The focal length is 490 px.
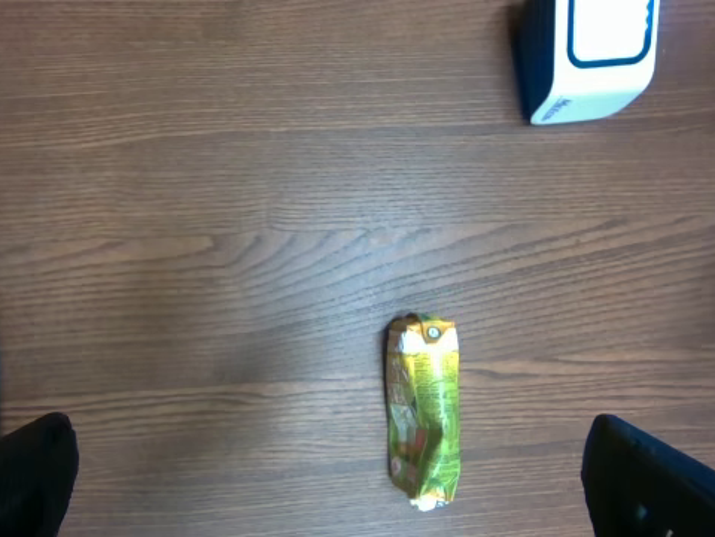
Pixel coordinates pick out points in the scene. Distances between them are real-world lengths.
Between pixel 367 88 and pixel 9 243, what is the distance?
0.33 m

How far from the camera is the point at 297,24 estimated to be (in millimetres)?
427

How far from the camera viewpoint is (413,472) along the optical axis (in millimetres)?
366

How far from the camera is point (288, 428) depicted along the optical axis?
393 mm

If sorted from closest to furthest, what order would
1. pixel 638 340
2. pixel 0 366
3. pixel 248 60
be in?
pixel 0 366 → pixel 248 60 → pixel 638 340

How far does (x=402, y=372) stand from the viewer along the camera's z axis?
377mm

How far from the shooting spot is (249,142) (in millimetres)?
410

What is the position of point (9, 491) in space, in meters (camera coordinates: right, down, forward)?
(-0.055, 0.035, 0.071)

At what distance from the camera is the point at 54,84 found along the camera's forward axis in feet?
1.27

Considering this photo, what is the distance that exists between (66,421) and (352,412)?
0.33m

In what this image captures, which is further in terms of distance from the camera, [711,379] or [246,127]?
[711,379]

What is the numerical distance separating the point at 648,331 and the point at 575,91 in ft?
0.73

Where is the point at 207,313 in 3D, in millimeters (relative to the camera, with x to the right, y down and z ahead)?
(-123, 37, 390)

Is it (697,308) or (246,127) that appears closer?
(246,127)

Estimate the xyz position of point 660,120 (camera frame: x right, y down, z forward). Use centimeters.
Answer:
(28.6, -14.0, 47.7)

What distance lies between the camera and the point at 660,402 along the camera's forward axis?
44.9cm

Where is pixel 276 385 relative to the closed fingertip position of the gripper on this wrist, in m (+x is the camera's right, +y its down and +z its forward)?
(-0.059, 0.062, 0.300)

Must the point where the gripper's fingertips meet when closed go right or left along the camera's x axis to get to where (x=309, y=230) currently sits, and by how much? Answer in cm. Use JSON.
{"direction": "left", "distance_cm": 3.4}

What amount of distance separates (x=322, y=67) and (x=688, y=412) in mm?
450

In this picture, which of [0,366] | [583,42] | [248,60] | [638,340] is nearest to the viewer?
[0,366]

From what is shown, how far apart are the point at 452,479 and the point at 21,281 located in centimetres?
36.8

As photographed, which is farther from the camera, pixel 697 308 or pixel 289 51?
pixel 697 308

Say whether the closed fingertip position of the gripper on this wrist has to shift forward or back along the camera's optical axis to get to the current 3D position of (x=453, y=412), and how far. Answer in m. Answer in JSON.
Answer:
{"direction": "forward", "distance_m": 0.270}

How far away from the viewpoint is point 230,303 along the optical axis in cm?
39.4

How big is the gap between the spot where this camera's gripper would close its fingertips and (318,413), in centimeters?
31.6

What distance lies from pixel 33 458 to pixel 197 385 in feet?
1.06

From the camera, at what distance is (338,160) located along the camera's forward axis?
421mm
